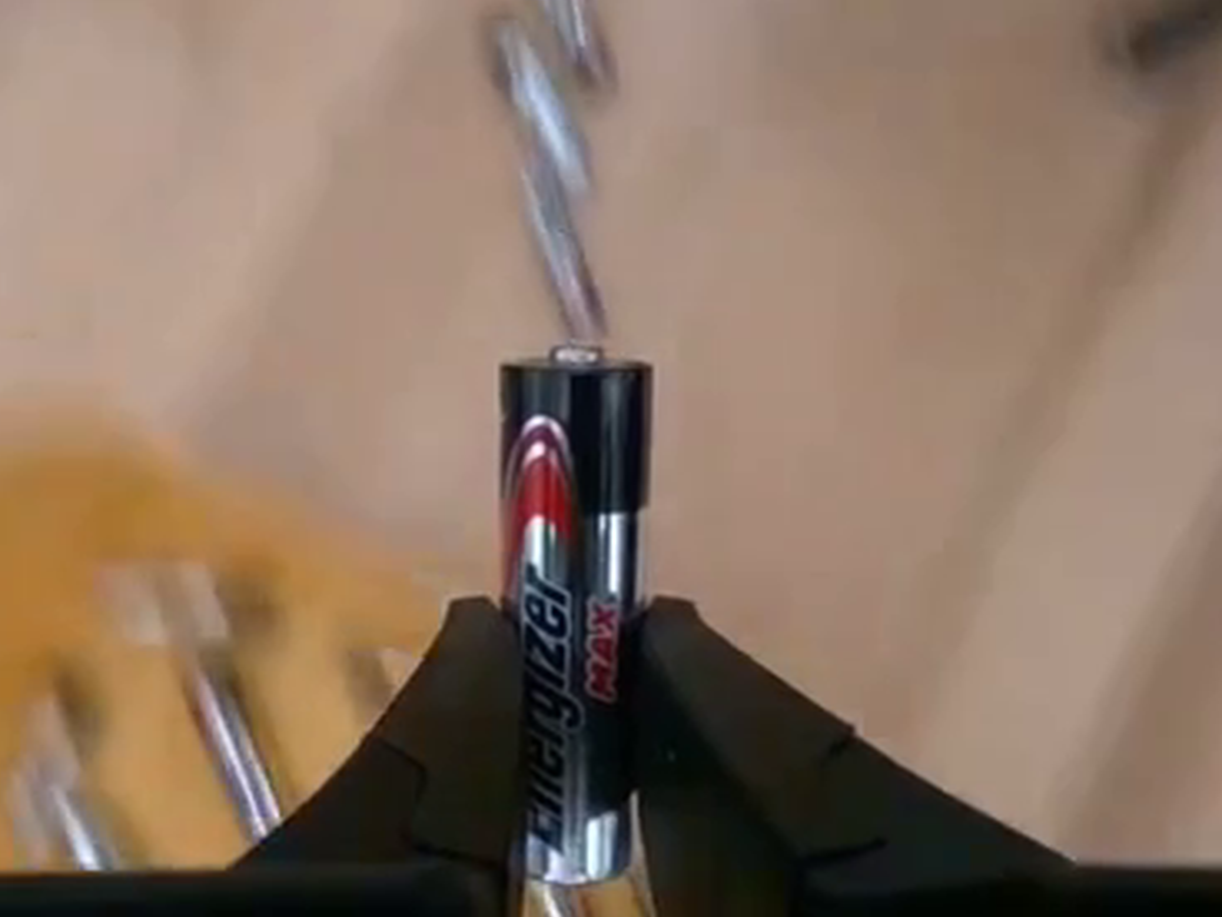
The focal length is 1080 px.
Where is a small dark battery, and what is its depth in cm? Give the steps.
Pixel: (572, 393)
Edge pixels: (509, 614), (635, 614)
Apparent span = 635 - 509 = 126 px
Actual span ≈ 1.1 cm
Depth = focal length * actual span / apparent span = 1080 * 1.1 / 126 = 9.4 cm
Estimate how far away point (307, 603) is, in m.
0.269
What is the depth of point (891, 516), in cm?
26.2
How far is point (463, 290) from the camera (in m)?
0.275
